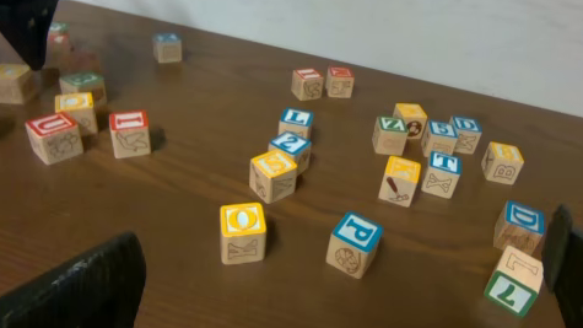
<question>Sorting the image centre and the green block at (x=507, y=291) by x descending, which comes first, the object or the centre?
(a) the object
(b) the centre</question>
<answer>(a) the object</answer>
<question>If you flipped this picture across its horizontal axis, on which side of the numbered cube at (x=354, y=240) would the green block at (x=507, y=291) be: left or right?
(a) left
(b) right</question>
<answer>(b) right</answer>
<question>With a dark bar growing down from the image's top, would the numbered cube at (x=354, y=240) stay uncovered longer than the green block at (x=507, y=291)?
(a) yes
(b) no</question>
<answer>(b) no</answer>
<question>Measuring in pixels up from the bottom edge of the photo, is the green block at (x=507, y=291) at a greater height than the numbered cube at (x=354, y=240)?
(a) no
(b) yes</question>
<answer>(a) no</answer>
